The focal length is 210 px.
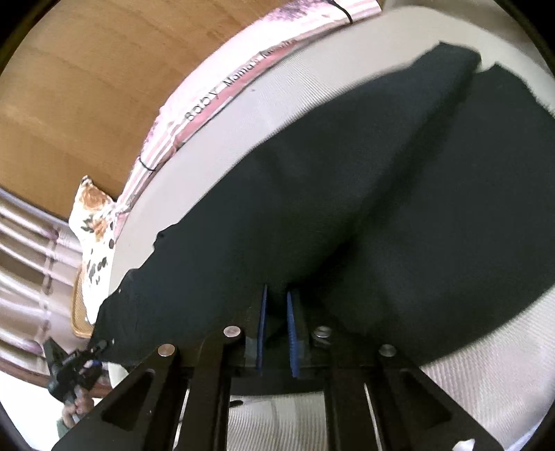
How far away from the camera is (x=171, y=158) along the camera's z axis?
1.542ft

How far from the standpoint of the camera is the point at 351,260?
0.134 metres

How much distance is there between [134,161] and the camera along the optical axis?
2.114 feet

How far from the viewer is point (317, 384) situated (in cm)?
11.6

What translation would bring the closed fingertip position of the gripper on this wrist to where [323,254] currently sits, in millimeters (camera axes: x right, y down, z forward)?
(29, -24, 6)

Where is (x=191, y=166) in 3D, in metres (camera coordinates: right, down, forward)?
(-0.161, -0.130, 0.367)

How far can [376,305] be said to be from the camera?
0.115 m

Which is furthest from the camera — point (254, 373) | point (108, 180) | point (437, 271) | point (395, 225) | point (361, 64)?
point (108, 180)

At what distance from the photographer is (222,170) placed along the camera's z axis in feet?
0.939

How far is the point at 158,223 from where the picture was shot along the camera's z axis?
0.379 metres

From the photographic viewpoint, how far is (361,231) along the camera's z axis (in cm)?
13.6

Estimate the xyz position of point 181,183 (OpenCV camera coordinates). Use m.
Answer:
(-0.181, -0.099, 0.370)

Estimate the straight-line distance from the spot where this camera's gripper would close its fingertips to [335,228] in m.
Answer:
0.055

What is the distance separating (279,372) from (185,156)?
0.437 meters

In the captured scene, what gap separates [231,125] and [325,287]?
0.313 m

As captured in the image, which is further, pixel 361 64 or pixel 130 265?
pixel 130 265

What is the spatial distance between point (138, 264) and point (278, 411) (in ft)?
1.366

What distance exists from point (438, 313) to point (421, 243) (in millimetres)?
44

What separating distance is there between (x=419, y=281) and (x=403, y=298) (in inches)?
0.54

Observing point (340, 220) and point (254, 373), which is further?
point (340, 220)

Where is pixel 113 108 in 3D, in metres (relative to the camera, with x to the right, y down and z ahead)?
(-0.516, -0.403, 0.437)

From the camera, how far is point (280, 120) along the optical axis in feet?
0.812

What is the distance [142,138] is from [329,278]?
0.753m

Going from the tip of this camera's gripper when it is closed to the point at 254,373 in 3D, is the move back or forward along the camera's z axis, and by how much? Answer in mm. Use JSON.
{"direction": "back", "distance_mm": 65}

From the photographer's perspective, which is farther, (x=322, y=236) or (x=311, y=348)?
(x=322, y=236)

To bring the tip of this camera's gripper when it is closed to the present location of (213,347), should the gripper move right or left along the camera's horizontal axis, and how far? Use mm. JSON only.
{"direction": "left", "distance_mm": 25}

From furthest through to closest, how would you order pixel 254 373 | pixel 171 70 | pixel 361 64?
pixel 171 70
pixel 361 64
pixel 254 373
